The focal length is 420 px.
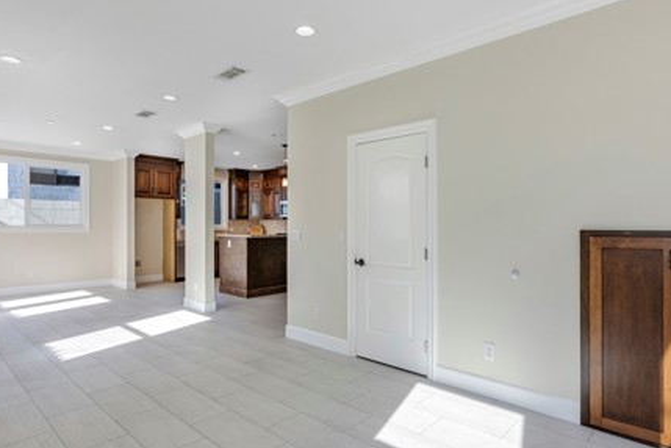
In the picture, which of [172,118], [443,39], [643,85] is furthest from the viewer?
[172,118]

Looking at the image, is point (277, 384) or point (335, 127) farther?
point (335, 127)

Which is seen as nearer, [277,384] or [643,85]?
[643,85]

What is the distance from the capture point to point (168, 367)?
375 centimetres

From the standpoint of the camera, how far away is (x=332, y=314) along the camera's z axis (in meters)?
4.29

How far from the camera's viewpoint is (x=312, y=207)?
451 cm

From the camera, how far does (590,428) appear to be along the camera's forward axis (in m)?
2.65

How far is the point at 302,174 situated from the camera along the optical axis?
4594mm

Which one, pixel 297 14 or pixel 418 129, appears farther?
pixel 418 129

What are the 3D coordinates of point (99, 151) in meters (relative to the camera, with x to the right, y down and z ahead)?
(-4.60, -1.42, 8.11)

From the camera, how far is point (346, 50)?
3.49 meters

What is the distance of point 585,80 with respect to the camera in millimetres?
2694

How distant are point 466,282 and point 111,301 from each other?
19.3 ft

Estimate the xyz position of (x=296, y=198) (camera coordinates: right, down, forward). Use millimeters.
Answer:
(-438, -291, 4667)

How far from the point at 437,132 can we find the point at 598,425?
2292 mm

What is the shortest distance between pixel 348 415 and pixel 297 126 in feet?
9.96

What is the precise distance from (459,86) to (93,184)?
25.0ft

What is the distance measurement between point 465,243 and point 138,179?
7096 mm

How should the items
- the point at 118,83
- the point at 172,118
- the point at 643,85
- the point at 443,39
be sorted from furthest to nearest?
the point at 172,118
the point at 118,83
the point at 443,39
the point at 643,85

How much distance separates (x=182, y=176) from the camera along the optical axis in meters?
9.19

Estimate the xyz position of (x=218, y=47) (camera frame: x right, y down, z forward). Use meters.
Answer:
(-0.95, -1.43, 3.38)

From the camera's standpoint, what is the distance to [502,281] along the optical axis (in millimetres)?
3041

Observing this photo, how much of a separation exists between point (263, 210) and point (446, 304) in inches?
311
